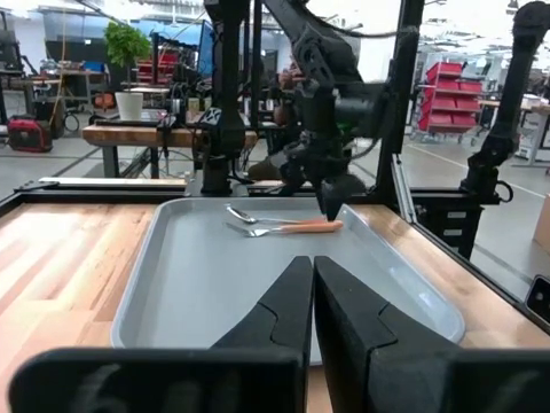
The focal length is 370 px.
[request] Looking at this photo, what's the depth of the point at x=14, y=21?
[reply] About 4.57 metres
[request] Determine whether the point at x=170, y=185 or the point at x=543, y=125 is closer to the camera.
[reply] The point at x=170, y=185
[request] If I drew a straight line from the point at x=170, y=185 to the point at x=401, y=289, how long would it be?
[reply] About 0.54 metres
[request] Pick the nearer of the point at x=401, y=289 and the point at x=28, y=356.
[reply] The point at x=28, y=356
